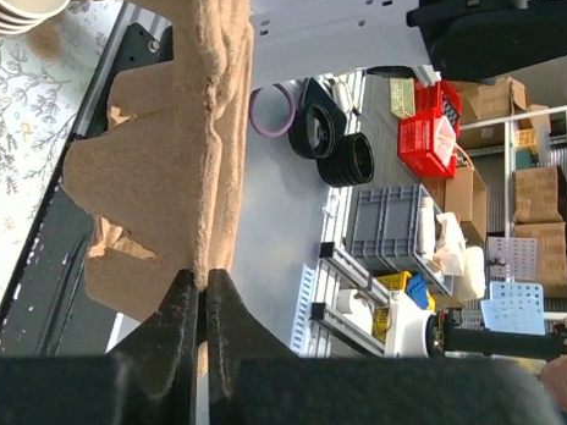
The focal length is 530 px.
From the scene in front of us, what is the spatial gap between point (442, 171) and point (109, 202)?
3841mm

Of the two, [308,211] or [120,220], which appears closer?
[120,220]

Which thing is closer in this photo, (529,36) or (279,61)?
(529,36)

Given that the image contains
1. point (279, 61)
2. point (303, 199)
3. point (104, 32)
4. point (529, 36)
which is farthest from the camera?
point (303, 199)

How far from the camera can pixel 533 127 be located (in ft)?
13.841

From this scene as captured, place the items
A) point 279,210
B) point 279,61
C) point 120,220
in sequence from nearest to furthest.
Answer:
point 120,220 < point 279,61 < point 279,210

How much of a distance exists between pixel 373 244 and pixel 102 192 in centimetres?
285.1

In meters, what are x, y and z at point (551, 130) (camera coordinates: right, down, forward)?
(1.962, -0.612, 4.157)

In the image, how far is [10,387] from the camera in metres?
0.031

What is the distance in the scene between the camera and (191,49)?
117mm

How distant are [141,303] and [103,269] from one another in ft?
0.074

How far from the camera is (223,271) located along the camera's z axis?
0.453 feet

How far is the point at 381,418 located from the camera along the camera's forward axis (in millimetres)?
33

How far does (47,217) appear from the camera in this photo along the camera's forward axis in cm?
49.2

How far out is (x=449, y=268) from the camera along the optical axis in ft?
10.202

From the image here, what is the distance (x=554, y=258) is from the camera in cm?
371.9

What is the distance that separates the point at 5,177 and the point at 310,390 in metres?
0.501

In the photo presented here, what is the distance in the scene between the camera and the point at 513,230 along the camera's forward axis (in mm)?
3939

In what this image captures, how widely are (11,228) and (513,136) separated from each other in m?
4.322

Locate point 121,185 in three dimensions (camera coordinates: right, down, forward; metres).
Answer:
(-0.047, -0.008, 0.148)

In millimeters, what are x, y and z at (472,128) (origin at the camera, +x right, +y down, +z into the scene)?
(1479, -667, 4397)

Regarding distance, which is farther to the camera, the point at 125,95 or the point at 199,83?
the point at 125,95

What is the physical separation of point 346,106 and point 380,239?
1.963 meters
